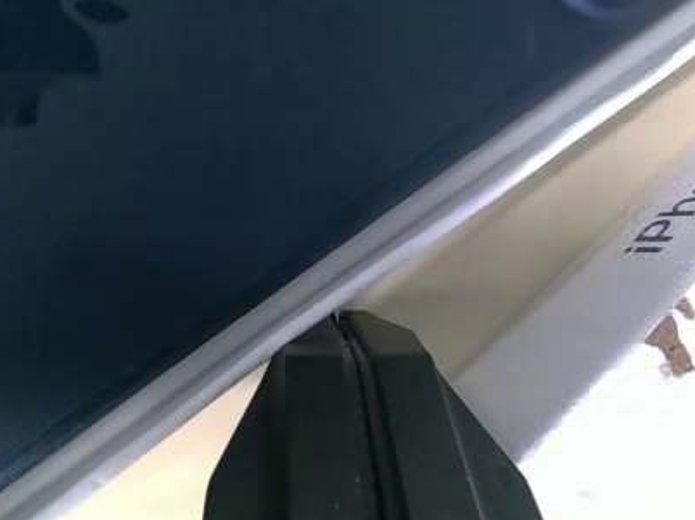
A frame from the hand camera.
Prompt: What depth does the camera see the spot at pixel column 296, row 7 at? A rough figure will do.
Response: In this image, the depth of the spot at pixel column 296, row 7 is roughly 9cm.

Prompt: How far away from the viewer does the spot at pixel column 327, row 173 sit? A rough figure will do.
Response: The estimated depth of the spot at pixel column 327, row 173 from the camera is 9cm.

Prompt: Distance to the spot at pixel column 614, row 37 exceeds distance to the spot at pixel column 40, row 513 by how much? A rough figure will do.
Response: The spot at pixel column 614, row 37 is farther from the camera than the spot at pixel column 40, row 513 by 2cm.

